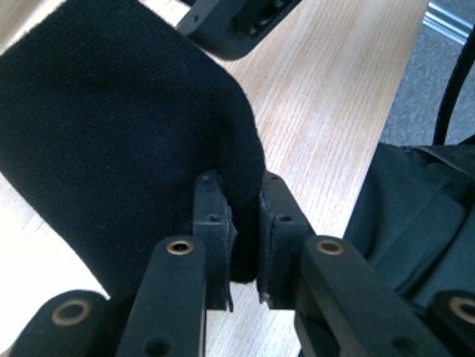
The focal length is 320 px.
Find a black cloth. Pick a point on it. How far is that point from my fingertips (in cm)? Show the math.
Where the fingertips would meet: at (231, 200), depth ≈ 11.4 cm
Black cloth: at (104, 112), depth ≈ 8.2 cm
Forward = object depth - fingertip depth = 8.2 - 11.4 = -3.2 cm
Right of the fingertips ≈ -3.5 cm
Down from the fingertips ≈ -2.4 cm
Total distance = √(forward² + right² + down²) = √((-3.2)² + (-3.5)² + (-2.4)²) = 5.3 cm
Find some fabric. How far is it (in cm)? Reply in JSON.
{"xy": [431, 231], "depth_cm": 21.1}
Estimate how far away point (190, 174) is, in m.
0.096
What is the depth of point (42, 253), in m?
0.125
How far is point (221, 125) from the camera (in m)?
0.088
